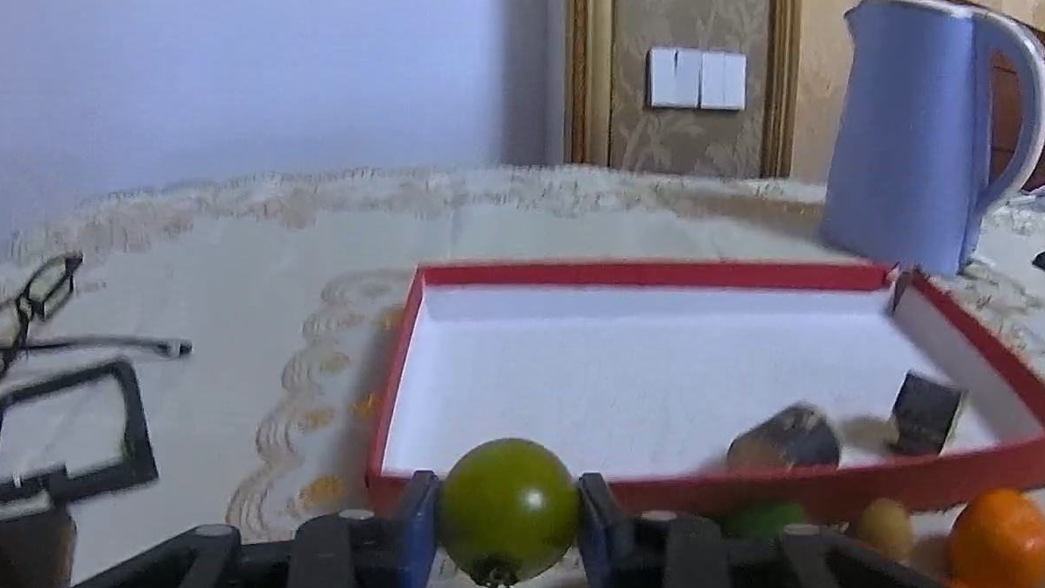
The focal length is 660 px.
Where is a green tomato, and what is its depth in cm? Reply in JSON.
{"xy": [508, 509], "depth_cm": 12.7}
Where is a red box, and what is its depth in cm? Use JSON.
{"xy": [705, 488], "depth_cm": 20.4}
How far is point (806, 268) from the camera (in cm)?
37.8
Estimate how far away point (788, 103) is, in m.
0.99
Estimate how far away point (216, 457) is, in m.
0.26
